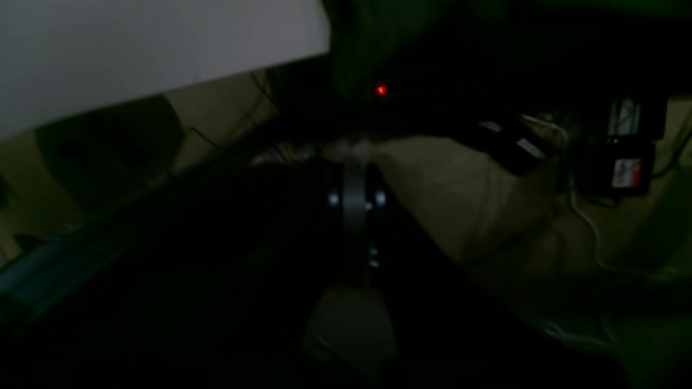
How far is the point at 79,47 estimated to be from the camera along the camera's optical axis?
0.16 meters

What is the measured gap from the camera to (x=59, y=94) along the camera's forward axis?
190mm

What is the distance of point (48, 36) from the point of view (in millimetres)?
167

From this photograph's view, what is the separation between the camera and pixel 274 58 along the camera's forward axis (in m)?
0.13

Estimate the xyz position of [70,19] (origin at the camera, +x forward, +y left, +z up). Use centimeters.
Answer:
(15.5, 15.2, 9.7)

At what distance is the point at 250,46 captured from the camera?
0.13 metres

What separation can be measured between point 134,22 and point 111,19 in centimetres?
1.7

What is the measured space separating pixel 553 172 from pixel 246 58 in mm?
837

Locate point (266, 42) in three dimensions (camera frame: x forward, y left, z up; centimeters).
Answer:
(12.4, 3.6, 6.6)

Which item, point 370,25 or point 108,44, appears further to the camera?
point 108,44

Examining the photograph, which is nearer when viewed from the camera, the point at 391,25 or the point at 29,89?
the point at 391,25

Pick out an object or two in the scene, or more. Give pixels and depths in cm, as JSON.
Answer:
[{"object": "table", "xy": [134, 48], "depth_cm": 15.1}]

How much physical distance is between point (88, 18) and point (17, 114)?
13.2 centimetres

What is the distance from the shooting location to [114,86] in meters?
0.17

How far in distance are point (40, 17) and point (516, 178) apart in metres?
0.89

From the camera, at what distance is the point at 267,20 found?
119 millimetres

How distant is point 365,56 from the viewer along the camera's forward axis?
0.11m
